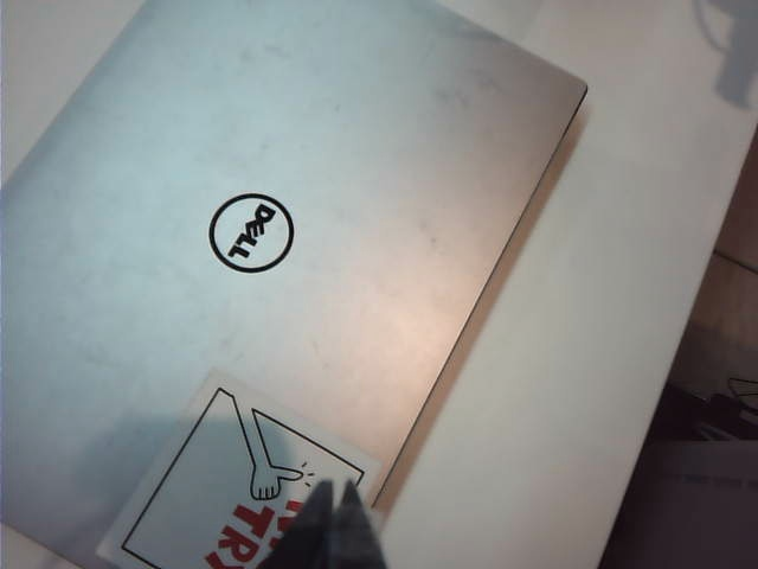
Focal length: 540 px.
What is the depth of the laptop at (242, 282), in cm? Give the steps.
Actual size ≈ 22.4 cm
Endpoints: (17, 170), (436, 378)
Apparent size = √((436 - 17)² + (378 - 170)²) = 468 px
Depth = focal length · actual size / apparent size = 540 · 22.4 / 468 = 25.8 cm
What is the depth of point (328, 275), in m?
0.261
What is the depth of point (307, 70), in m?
0.281
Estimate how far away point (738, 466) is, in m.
0.636
